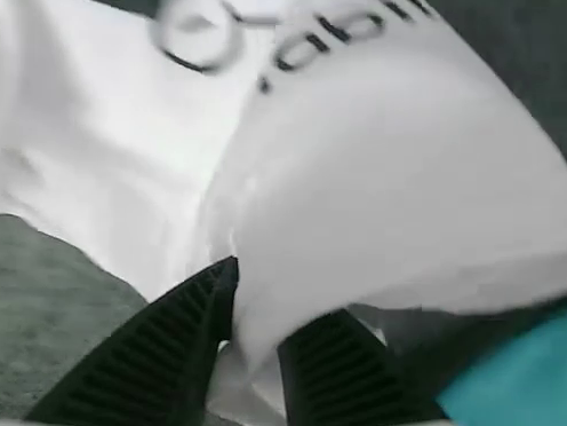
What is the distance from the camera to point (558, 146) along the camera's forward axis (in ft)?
0.61

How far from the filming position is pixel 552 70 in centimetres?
17.3

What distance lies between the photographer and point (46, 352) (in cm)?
23.6

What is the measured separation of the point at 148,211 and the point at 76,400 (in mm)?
123

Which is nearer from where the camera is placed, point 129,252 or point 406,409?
point 406,409

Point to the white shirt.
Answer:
[389,180]

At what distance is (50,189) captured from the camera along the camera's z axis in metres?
0.20

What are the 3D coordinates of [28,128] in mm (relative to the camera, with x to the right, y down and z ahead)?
(-93, -31, 188)

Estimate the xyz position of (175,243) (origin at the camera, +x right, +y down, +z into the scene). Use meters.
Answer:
(-0.042, 0.012, 0.200)

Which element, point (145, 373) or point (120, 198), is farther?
point (120, 198)

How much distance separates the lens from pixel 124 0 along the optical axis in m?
0.17

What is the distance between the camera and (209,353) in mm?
105

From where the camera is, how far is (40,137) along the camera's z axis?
0.621 feet

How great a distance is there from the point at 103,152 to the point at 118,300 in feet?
0.22

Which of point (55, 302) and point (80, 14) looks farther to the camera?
point (55, 302)

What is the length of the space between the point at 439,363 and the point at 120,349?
0.17 metres

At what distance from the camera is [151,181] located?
0.19m
